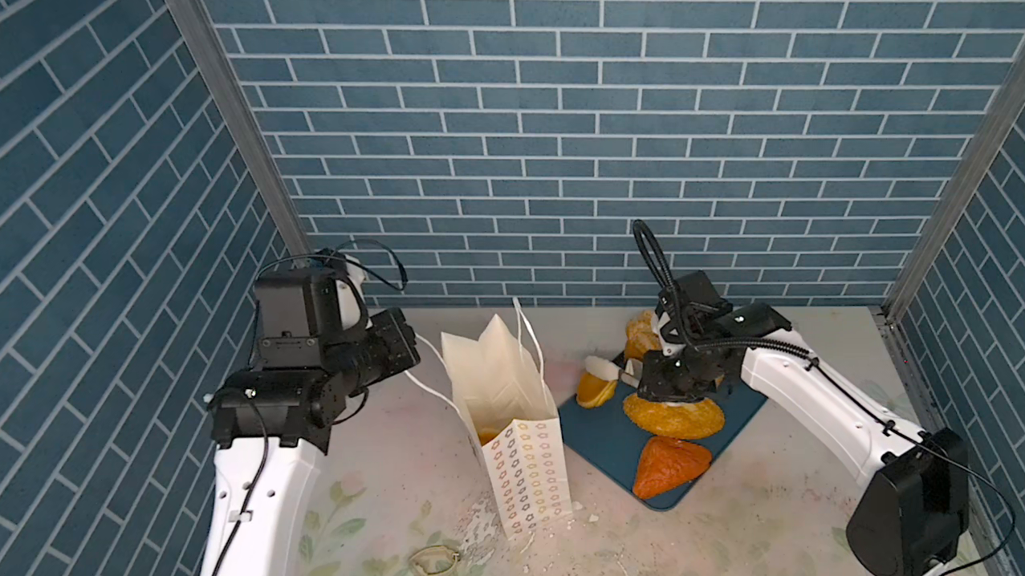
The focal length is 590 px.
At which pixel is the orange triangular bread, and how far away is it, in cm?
(664, 464), 95.5 cm
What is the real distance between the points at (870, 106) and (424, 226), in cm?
80.5
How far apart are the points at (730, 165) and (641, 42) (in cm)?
26.1
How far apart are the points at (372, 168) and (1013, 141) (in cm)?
106.4
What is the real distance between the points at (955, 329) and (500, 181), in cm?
87.7
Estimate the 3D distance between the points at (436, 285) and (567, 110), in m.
0.473
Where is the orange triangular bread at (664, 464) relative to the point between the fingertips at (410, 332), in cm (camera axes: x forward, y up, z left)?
22.9, -20.3, -34.0
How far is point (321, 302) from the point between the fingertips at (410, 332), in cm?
20.6
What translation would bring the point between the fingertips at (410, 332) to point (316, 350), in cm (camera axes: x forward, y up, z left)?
-22.0, -2.6, 1.3
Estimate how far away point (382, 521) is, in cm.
94.5
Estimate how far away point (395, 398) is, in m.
1.097
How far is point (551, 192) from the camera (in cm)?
107.3
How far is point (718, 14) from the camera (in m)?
0.842
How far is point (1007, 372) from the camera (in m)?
0.941
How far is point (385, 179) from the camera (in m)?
1.055
